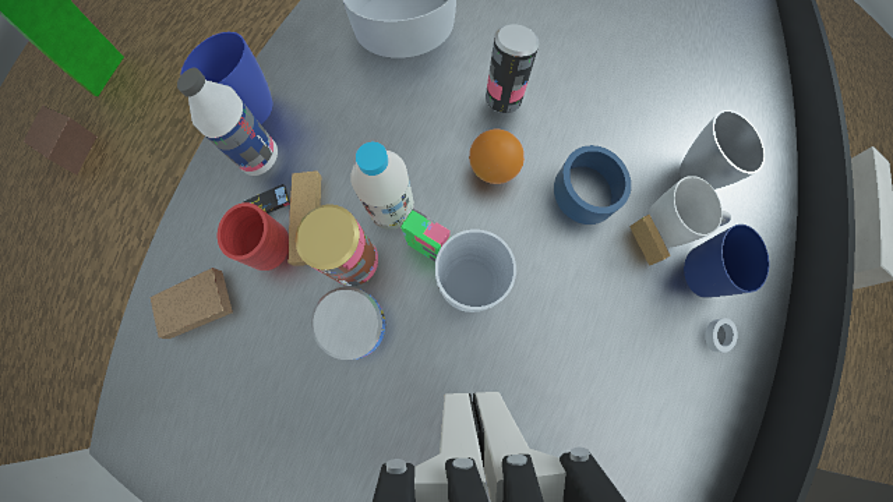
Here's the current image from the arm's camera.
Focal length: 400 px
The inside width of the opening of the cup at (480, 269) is 0.072m.
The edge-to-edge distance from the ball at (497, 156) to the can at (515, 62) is 0.052m.
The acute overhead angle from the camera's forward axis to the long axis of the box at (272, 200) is 68 degrees.
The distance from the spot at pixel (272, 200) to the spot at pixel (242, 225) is 0.056m.
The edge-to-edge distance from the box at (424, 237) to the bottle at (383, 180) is 0.016m.
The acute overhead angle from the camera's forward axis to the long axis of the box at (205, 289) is 67 degrees.
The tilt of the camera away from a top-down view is 13 degrees.
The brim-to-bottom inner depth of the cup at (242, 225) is 0.070m.
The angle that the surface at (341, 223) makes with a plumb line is 90 degrees.
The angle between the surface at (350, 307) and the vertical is 90 degrees.
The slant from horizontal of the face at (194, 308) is 0 degrees.
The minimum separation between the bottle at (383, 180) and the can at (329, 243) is 0.021m.
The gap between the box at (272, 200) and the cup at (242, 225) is 0.007m.
